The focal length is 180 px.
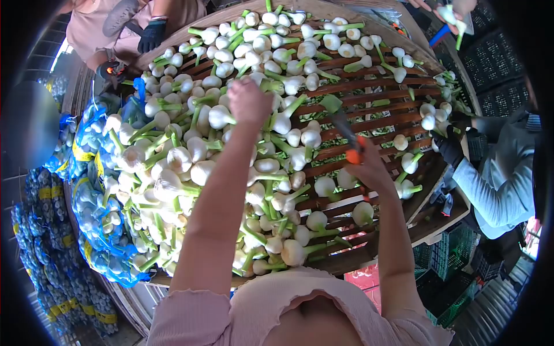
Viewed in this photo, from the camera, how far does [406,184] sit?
1.424 ft

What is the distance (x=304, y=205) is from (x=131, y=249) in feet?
2.299

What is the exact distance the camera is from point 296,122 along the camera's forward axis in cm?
49.5

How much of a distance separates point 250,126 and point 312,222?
1.066 ft

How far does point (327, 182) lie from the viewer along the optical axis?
47.3 centimetres

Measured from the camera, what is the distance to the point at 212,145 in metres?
0.362

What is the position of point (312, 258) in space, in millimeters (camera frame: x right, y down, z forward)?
(117, 243, 502)

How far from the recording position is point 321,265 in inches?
18.02

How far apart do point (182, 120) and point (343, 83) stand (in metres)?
0.486

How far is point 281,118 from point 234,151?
0.223 m

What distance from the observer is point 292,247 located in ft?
1.356

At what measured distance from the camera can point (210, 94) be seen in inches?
17.43

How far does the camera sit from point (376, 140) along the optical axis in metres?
0.459

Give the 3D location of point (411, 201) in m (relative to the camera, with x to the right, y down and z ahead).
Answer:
(0.421, 0.069, 0.428)

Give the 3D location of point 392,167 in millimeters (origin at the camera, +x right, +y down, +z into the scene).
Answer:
(383, -39, 485)

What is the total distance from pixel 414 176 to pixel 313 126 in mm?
396

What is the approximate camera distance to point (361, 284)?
1269mm
